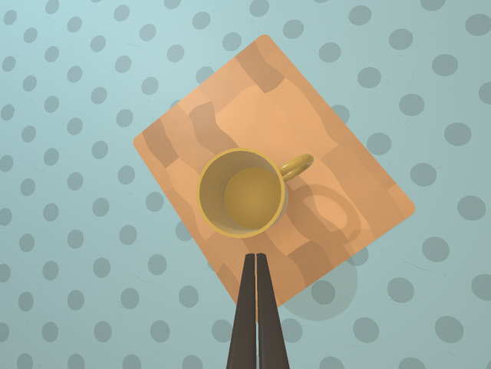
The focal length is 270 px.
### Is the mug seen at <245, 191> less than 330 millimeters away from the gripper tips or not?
yes

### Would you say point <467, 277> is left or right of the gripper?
Right, no doubt.

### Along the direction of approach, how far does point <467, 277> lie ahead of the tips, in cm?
Roughly 10.6 centimeters.

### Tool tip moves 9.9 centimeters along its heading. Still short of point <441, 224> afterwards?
yes

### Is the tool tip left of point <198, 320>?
no

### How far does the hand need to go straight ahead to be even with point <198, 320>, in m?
I'd say 0.113 meters.

